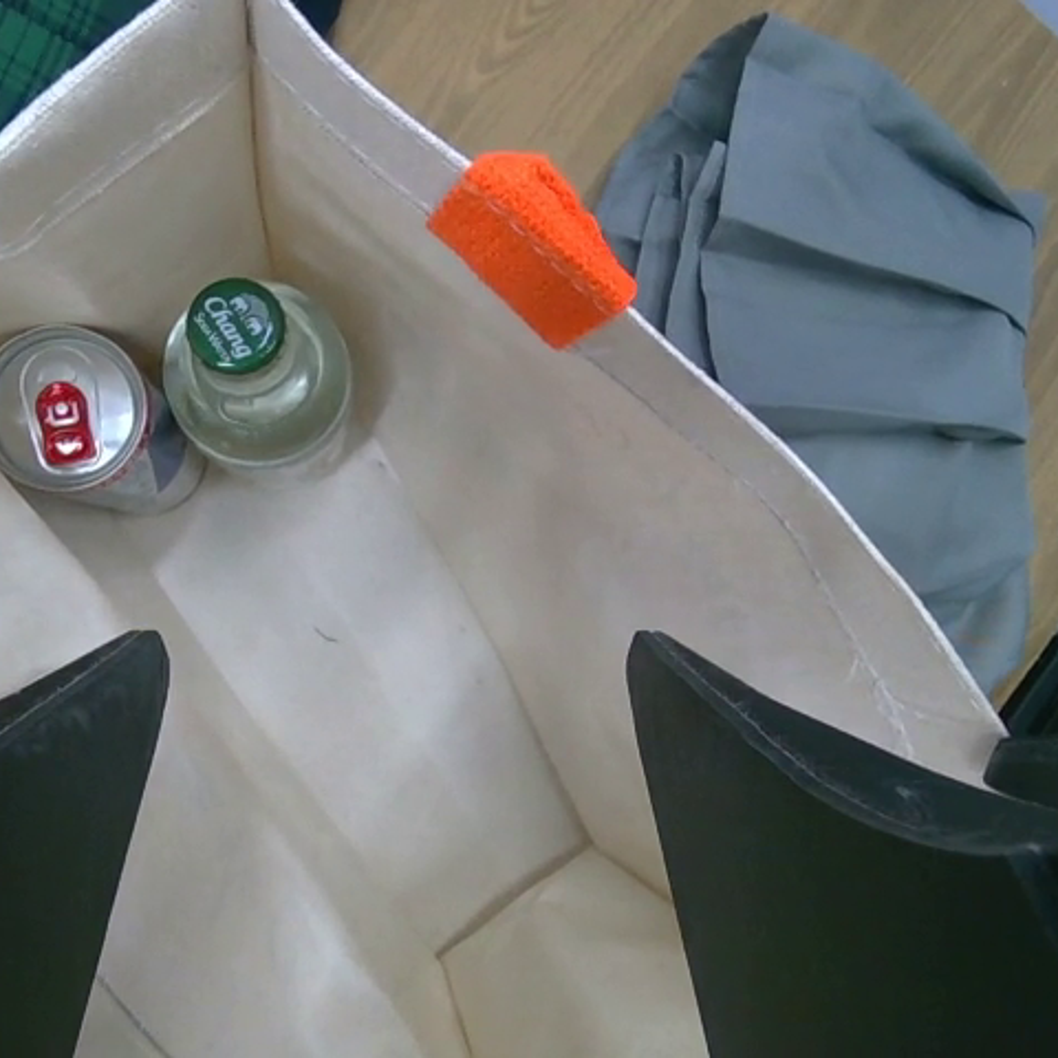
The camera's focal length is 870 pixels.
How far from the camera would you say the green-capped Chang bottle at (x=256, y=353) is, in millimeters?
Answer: 237 millimeters
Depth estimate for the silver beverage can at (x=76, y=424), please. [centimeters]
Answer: 26.7 centimeters
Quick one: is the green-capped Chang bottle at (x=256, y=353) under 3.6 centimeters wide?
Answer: no
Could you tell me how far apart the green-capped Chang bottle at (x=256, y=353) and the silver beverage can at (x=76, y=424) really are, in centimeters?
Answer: 7.1 centimeters
